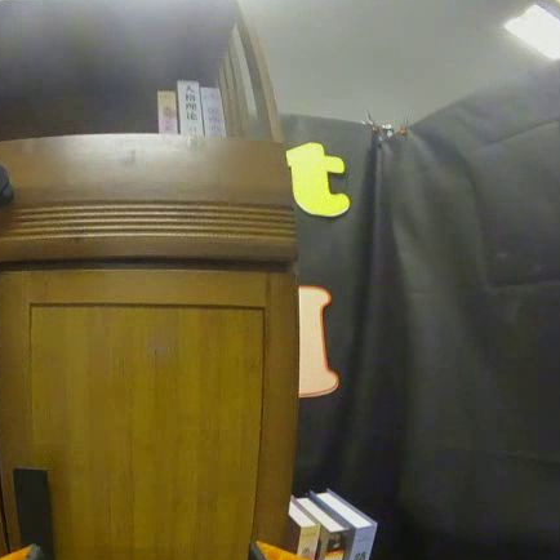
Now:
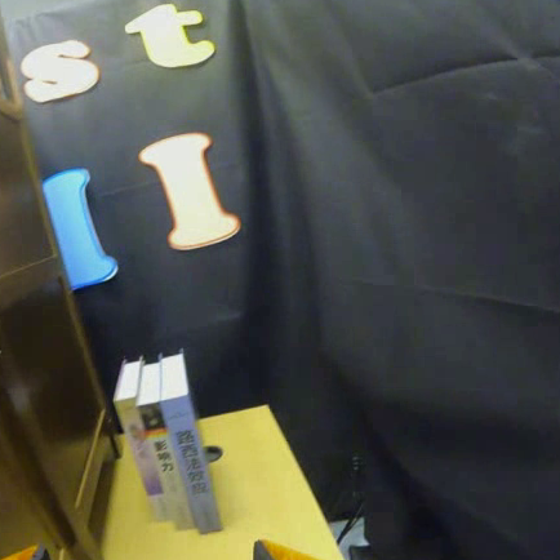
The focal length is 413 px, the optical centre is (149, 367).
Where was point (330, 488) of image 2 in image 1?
out of view
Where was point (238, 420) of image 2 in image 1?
hidden
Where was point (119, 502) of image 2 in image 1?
out of view
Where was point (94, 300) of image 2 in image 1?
hidden
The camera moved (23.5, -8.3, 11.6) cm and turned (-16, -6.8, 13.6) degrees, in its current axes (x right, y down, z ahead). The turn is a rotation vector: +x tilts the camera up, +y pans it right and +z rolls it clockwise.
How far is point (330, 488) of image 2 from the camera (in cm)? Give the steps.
Match in image 1: out of view, so can't triangulate
Depth: about 99.7 cm
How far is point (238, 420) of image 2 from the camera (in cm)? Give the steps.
Match in image 1: hidden, so can't triangulate
Depth: about 80.6 cm
